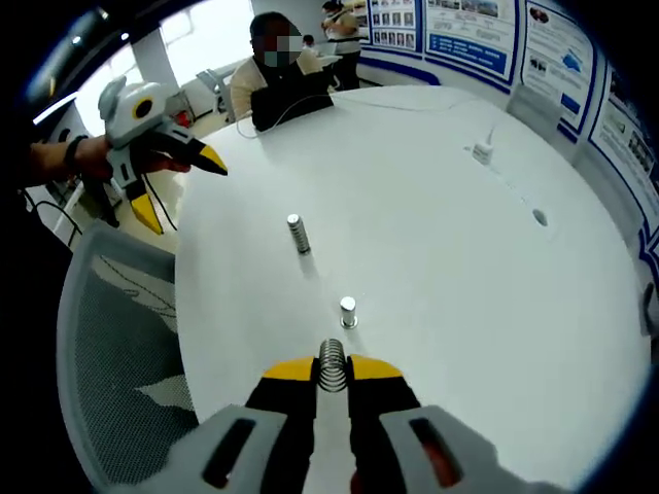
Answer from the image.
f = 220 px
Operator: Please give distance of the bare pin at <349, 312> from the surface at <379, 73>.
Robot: roughly 372.3 centimeters
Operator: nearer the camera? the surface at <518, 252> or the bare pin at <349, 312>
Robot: Looks like the bare pin at <349, 312>.
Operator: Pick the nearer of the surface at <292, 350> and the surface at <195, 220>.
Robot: Going with the surface at <292, 350>.
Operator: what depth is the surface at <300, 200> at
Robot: Roughly 30.9 centimeters.
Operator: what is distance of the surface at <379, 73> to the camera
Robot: The surface at <379, 73> sits about 243.2 centimeters away.
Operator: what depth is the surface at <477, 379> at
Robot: I'd say 15.9 centimeters.
